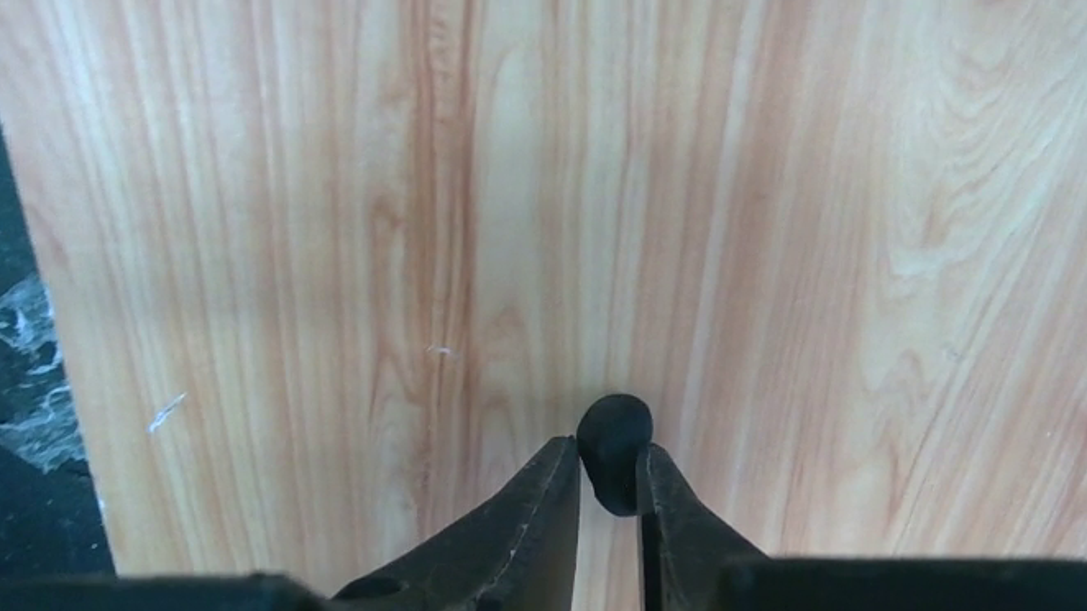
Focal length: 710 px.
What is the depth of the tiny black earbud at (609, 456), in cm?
16.1
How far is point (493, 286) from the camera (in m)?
0.136
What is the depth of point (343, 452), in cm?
14.3
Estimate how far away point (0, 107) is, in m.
0.102
